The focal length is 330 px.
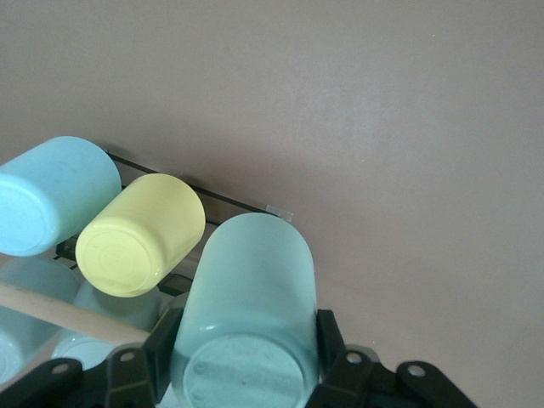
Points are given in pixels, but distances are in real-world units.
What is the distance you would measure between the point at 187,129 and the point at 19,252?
187 millimetres

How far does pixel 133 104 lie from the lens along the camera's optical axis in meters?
0.341

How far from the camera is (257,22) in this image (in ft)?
1.044

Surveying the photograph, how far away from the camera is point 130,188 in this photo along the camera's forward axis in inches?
9.31

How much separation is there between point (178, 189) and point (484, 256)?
0.337 meters

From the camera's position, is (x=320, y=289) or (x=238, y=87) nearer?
(x=238, y=87)

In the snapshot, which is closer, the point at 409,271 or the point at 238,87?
the point at 238,87

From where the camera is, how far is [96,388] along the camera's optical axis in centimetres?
10.5

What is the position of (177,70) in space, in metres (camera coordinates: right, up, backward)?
(-0.098, 0.137, -0.331)

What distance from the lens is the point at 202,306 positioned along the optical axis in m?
0.131

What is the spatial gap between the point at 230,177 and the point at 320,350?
0.820ft

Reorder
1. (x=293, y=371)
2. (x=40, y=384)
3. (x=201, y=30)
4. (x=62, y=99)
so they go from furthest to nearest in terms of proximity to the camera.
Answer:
(x=62, y=99), (x=201, y=30), (x=293, y=371), (x=40, y=384)

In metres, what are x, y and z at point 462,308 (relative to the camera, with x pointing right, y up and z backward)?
(0.220, -0.121, -0.381)

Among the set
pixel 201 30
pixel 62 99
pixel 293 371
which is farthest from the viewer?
pixel 62 99

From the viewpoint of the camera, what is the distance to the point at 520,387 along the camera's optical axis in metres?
0.402

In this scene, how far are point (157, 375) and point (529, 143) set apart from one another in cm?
39.4

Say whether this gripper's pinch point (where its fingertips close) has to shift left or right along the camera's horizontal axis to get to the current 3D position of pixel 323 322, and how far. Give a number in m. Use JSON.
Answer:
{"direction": "right", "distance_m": 0.031}

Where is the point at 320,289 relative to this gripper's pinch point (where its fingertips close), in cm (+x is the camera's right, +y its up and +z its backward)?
(6.4, -3.8, -21.8)

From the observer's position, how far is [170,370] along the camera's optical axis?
123mm

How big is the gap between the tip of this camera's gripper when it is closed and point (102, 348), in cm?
12.6

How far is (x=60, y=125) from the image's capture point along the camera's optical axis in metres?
0.348

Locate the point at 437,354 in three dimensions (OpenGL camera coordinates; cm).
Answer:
(19.8, -18.1, -39.6)

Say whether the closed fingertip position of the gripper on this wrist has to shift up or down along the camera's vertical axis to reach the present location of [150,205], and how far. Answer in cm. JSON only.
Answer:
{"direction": "up", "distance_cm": 6.0}

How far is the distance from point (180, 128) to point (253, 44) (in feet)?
0.369

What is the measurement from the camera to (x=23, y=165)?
213mm

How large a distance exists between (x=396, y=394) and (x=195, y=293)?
87 millimetres

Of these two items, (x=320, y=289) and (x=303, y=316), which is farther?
(x=320, y=289)
